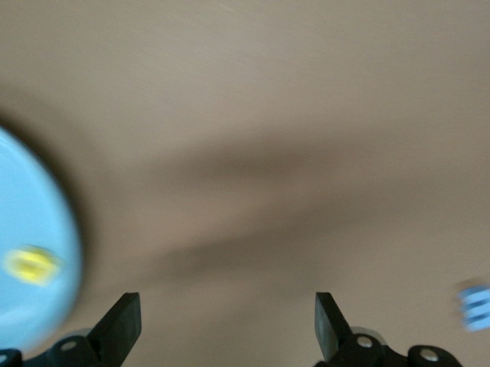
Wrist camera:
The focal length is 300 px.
Tell me which way, left or right, the TCP should go for the blue plate at (40, 236).

Left

How far in front of the end effector tip, along its axis, is the blue plate at (40, 236)?

Roughly 47 mm

in gripper-cam coordinates, is the blue plate at (40, 236) an up move or a down move?

Up

